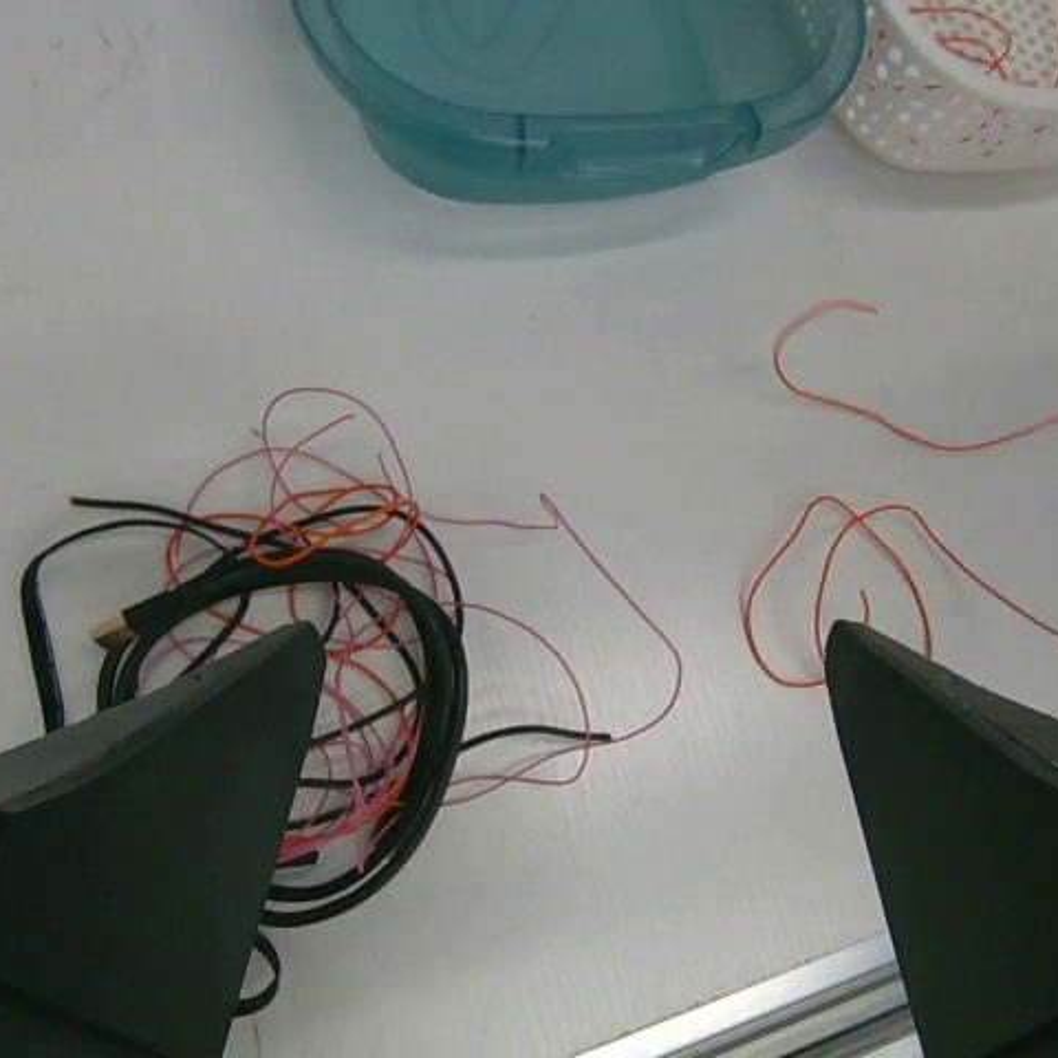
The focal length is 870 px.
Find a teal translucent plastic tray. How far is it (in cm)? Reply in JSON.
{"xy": [699, 71], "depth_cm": 46.0}
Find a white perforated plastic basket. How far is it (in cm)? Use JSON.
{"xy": [924, 109], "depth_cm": 41.4}
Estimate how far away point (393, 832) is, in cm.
32.2
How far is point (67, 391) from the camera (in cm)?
35.2
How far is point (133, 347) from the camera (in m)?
0.362
